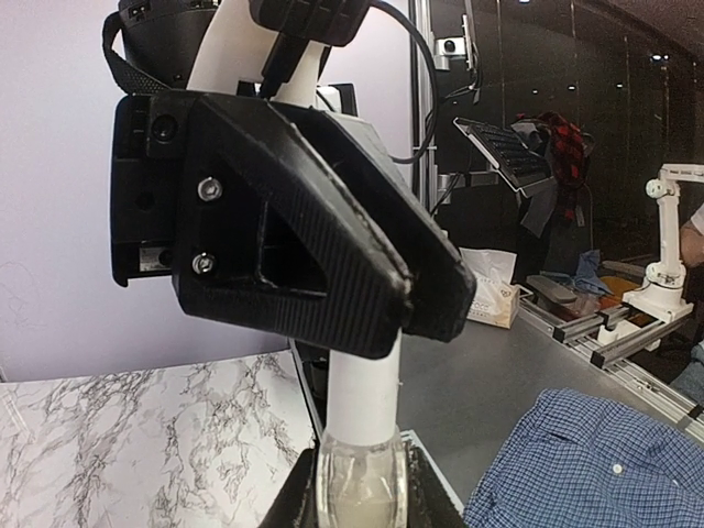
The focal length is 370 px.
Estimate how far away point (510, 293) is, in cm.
72.6
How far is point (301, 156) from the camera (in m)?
0.077
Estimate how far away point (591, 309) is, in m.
1.132
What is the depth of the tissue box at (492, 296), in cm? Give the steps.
Physical size ≈ 16.2 cm
Endpoints: (488, 249), (496, 326)
Apparent size = sqrt((496 - 488)^2 + (326 - 249)^2) = 77 px
Depth = focal length * physical size / apparent size = 370 * 16.2 / 77 = 77.8 cm
